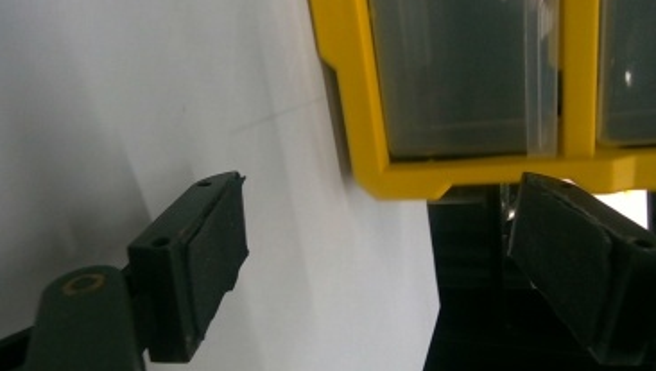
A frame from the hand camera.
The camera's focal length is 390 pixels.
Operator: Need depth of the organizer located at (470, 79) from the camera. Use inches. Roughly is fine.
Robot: approximately 7 in
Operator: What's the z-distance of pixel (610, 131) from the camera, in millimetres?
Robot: approximately 162 mm
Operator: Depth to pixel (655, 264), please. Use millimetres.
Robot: approximately 63 mm
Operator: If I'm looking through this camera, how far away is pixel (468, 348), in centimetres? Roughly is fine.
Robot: approximately 119 cm
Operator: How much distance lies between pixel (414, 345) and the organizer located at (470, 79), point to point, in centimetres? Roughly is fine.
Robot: approximately 26 cm
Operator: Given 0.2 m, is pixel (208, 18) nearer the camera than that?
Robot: yes
